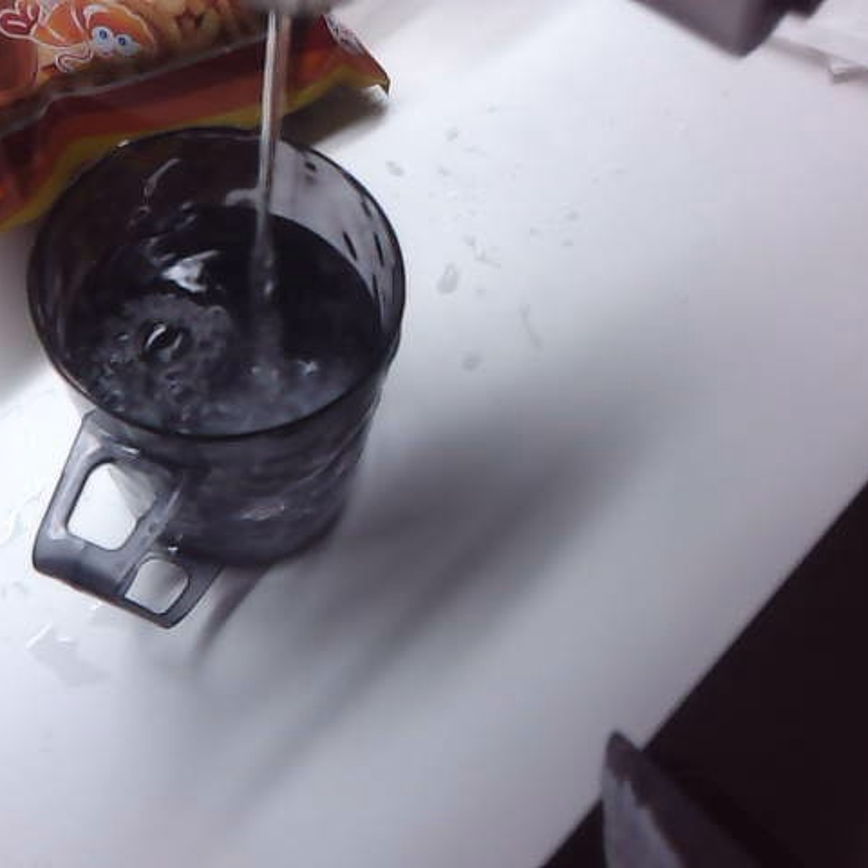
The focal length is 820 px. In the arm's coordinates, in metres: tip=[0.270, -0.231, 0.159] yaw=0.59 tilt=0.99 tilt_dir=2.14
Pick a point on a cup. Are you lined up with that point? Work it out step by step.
Cup: pixel (246, 498)
Spot straight below the gripper: (294, 822)
Error right in the image ≈ -0.013 m
Error up in the image ≈ 0.062 m
Image right, in the arm's axes = (cos(yaw), sin(yaw)) = (cos(0.59), sin(0.59)) = (0.831, 0.556)
Image up, in the arm's axes = (-sin(yaw), cos(yaw)) = (-0.556, 0.831)
Move = error right · image right + error up · image up = -0.013 · (0.831, 0.556) + 0.062 · (-0.556, 0.831) = (-0.045, 0.044) m
New position = tip + move = (0.270, -0.231) + (-0.045, 0.044) = (0.225, -0.187) m
Distance to move = √((-0.045)² + 0.044²) = 0.063 m
Lined up (within 0.02 m)? 0.063 ≥ 0.02, so no
